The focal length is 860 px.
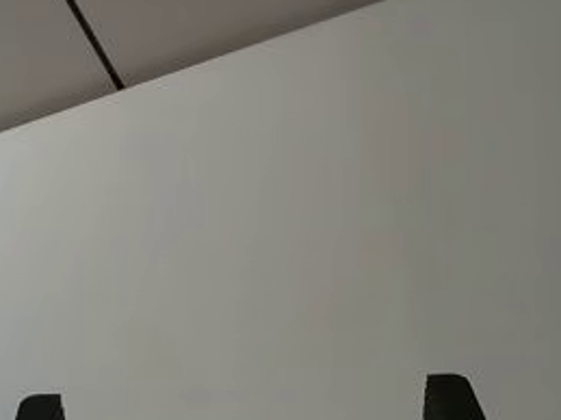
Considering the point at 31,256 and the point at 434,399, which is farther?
the point at 31,256

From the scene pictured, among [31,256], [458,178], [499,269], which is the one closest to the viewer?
[499,269]

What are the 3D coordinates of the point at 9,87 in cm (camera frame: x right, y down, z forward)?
(-16.4, -7.4, 50.3)

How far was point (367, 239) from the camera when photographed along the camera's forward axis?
37.8 centimetres

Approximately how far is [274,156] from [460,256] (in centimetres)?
11.5

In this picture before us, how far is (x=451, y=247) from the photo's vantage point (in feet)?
1.185

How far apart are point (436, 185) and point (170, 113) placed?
164mm

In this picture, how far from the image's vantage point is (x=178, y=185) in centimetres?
43.7

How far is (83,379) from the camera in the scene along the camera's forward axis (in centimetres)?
37.5

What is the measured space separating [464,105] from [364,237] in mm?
86

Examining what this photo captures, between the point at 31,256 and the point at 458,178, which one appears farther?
the point at 31,256

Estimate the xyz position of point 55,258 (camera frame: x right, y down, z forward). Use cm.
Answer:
(-11.5, 2.5, 43.0)

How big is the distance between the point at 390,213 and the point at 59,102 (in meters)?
0.237

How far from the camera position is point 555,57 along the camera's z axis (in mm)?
413

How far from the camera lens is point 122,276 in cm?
40.9

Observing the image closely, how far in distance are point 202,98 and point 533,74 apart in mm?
175

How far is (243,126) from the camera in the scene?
0.450 metres

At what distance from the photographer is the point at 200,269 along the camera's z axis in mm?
396

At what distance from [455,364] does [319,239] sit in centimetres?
8.9

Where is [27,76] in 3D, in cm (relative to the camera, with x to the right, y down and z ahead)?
(-15.2, -8.0, 50.0)

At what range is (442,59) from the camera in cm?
43.7

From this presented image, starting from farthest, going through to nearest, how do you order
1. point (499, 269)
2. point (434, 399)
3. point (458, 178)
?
point (458, 178) → point (499, 269) → point (434, 399)

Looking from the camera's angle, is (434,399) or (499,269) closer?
(434,399)
